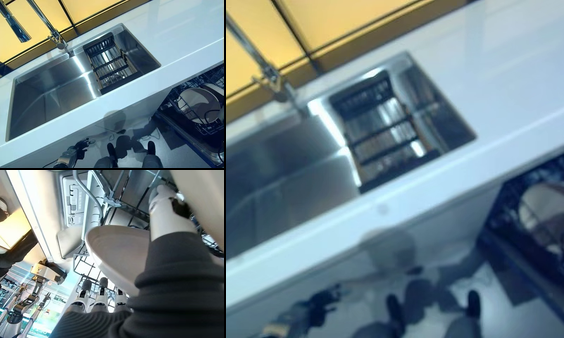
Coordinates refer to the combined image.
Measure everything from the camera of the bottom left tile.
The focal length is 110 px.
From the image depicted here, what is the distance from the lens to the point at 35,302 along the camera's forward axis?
164.8cm

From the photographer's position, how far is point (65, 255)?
1.276 feet

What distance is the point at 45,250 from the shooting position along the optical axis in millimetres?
322

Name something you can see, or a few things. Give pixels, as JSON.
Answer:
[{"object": "white plate", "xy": [115, 254]}]
